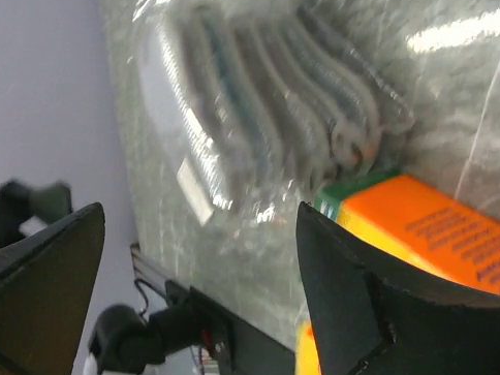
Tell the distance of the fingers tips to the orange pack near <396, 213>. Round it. 12 centimetres.
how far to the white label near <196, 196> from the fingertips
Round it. 11 centimetres.
